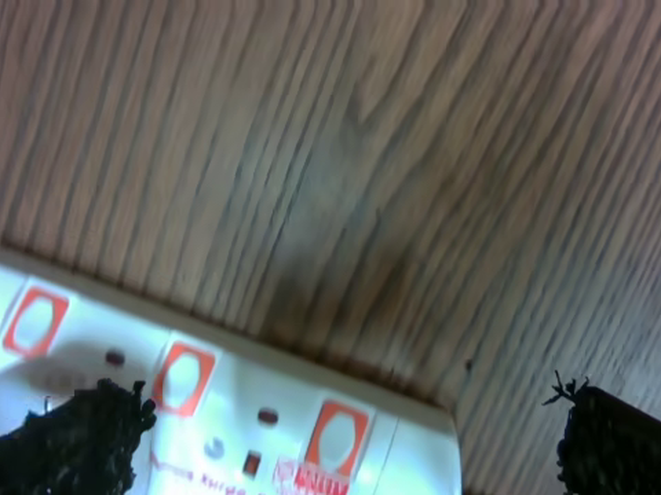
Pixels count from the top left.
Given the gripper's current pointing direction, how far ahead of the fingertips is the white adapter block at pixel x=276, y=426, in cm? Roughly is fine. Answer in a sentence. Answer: Only counting the approach direction, the white adapter block at pixel x=276, y=426 is forward of the fingertip plane by 3 centimeters.
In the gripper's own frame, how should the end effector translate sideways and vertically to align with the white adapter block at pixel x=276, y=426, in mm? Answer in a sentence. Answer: Move the gripper 26 millimeters to the left and 42 millimeters down.
